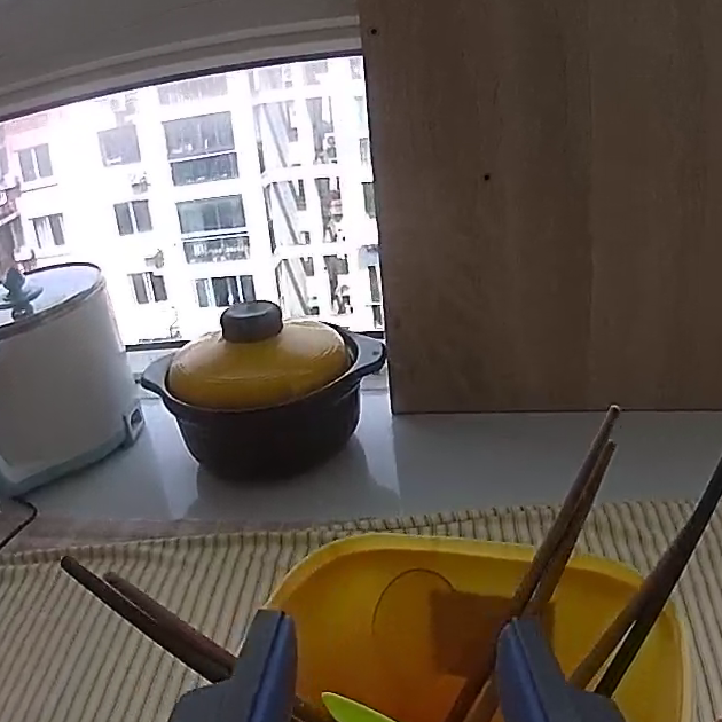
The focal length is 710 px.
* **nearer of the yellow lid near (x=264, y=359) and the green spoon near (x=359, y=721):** green spoon
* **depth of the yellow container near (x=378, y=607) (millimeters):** 276
